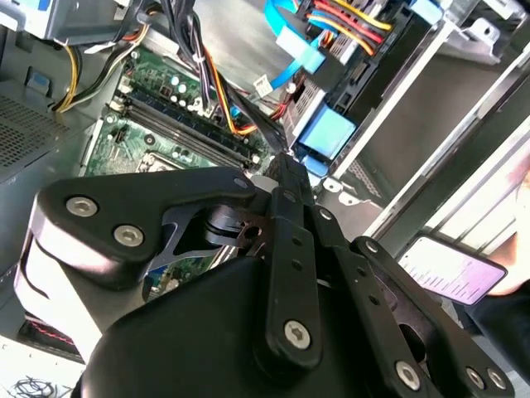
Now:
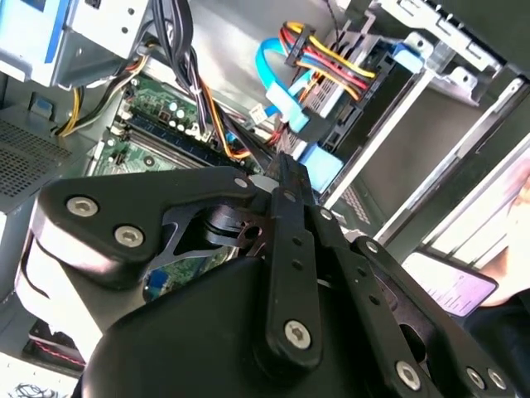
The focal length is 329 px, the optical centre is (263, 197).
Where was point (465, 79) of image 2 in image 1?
[487, 31]
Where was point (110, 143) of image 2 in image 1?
[109, 119]
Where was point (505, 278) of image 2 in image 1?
[514, 265]
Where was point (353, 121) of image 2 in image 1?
[366, 79]
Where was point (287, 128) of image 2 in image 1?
[294, 98]
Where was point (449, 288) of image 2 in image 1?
[456, 276]
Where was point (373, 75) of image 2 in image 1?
[389, 27]
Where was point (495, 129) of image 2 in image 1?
[519, 85]
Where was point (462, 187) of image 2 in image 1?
[481, 150]
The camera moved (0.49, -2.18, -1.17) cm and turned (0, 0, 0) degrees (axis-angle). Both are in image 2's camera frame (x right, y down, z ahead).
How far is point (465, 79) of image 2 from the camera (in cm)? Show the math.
Same point in image 1: (487, 31)
Lens distortion: small
With the camera's turn undone = (487, 31) rotated by (0, 0, 0) degrees = (487, 31)
Disparity in y = 31 - 79 = -48 px
Pixels from centre = 31 - 197 = -166 px
Depth = (focal length × move down - pixels from centre × move ahead) / disparity = (329 × (-2.18) - (-166) × (-1.17)) / (-48) = (-717.22 - 194.22) / (-48) = -911.44 / (-48) = 19.0 cm
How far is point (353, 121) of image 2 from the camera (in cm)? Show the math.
Same point in image 1: (366, 79)
Lens distortion: small
With the camera's turn undone = (366, 79) rotated by (0, 0, 0) degrees = (366, 79)
Disparity in y = 79 - 121 = -42 px
Pixels from centre = 79 - 197 = -118 px
Depth = (focal length × move down - pixels from centre × move ahead) / disparity = (329 × (-2.18) - (-118) × (-1.17)) / (-42) = (-717.22 - 138.06) / (-42) = -855.28 / (-42) = 20.4 cm
